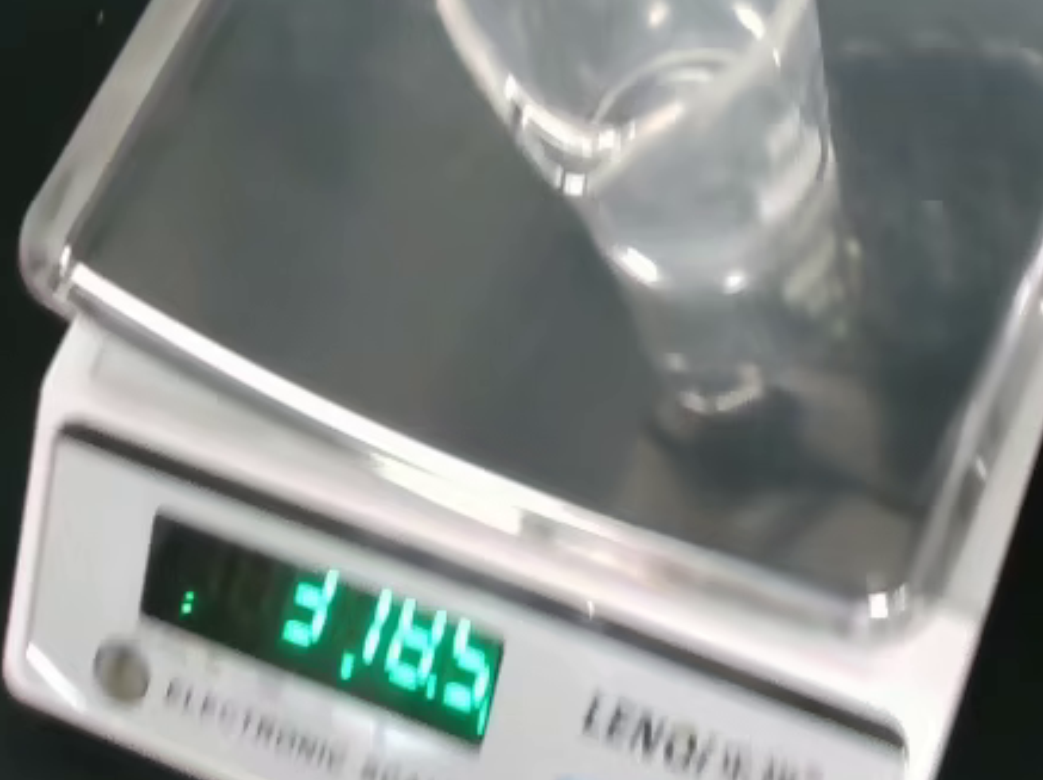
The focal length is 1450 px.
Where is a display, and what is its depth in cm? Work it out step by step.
Pixel: (387, 650)
Opposite edges: (151, 556), (495, 691)
Span in the image = sqrt((495 - 151)^2 + (691 - 556)^2) = 370 px
Real span ≈ 7.6 cm
Distance = focal length * real span / span in the image = 1450 * 7.6 / 370 = 29.8 cm
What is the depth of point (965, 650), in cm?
25.7
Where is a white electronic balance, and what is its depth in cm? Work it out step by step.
Pixel: (383, 537)
Opposite edges: (83, 123), (1042, 433)
Span in the image = sqrt((1042 - 83)^2 + (433 - 123)^2) = 1008 px
Real span ≈ 19.0 cm
Distance = focal length * real span / span in the image = 1450 * 19.0 / 1008 = 27.3 cm
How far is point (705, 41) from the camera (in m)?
0.282
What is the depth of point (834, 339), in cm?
26.2
